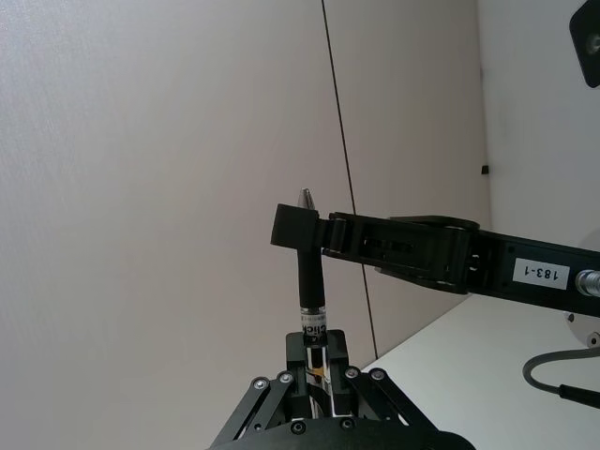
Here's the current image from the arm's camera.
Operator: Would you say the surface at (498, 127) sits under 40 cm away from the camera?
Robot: No
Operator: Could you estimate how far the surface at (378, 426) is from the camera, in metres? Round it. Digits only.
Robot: 0.11
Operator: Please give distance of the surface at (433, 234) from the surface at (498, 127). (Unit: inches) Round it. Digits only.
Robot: 30
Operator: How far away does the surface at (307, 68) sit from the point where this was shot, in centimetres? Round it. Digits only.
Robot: 51
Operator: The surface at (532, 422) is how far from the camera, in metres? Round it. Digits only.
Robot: 0.43
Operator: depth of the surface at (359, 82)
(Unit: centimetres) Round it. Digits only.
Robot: 57
